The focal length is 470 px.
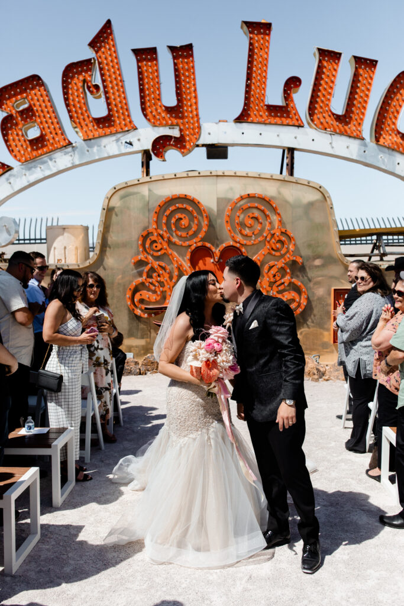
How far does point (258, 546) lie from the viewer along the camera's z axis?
3.21 meters

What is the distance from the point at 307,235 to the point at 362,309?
5.13m

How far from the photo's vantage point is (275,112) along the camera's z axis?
10.8m

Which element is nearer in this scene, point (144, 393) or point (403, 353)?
point (403, 353)

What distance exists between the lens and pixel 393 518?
3.68 m

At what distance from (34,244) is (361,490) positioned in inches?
571

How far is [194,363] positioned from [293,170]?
8348mm

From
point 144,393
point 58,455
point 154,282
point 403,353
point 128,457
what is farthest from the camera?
point 154,282

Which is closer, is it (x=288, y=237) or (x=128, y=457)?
(x=128, y=457)

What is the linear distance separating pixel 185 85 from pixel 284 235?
4.08 metres

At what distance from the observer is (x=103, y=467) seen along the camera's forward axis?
196 inches

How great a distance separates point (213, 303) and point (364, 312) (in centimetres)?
236

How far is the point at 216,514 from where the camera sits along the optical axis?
3.18 metres

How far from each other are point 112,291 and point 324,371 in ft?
15.3

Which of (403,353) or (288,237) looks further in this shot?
(288,237)

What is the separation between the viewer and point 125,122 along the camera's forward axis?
10.7 metres

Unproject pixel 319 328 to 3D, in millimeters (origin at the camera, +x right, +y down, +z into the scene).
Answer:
(2505, 550, 10094)

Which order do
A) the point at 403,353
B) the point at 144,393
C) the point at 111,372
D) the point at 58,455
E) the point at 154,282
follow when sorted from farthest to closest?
the point at 154,282
the point at 144,393
the point at 111,372
the point at 58,455
the point at 403,353

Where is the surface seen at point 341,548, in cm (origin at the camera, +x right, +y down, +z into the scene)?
(99, 175, 336)

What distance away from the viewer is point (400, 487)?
3686 millimetres

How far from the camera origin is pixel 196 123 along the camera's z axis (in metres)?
10.6

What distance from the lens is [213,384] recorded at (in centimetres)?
329

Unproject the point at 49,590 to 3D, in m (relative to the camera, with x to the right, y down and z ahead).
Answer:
(-0.93, 1.76, 2.89)
